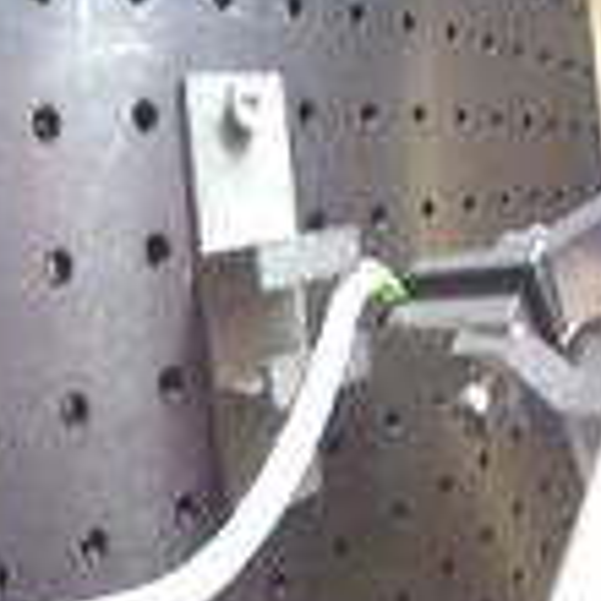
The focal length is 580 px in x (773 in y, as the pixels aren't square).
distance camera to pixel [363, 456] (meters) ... 0.172
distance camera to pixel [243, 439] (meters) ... 0.141
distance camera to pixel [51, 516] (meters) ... 0.115
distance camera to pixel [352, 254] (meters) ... 0.131
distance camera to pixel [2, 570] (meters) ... 0.116
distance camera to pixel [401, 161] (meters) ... 0.182
